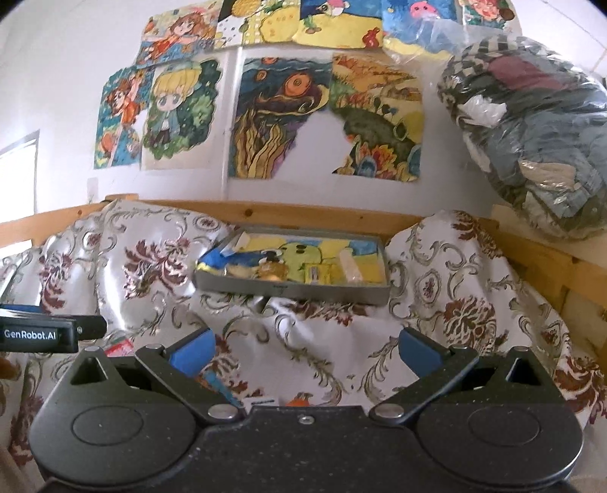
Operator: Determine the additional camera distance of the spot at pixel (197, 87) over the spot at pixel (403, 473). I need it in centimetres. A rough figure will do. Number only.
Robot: 65
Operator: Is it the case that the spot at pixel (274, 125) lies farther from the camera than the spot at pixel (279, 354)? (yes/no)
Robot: yes
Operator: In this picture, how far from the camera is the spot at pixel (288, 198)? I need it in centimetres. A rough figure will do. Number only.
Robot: 76
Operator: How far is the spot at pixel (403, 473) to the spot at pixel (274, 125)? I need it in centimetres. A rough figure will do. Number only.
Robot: 79
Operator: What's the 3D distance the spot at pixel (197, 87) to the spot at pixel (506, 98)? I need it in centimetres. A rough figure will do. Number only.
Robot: 80
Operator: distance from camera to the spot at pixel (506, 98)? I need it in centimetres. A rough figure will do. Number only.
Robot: 36
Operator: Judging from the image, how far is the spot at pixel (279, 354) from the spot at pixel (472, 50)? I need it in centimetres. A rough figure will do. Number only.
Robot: 68
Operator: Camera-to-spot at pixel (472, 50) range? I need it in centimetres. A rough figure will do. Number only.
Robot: 38
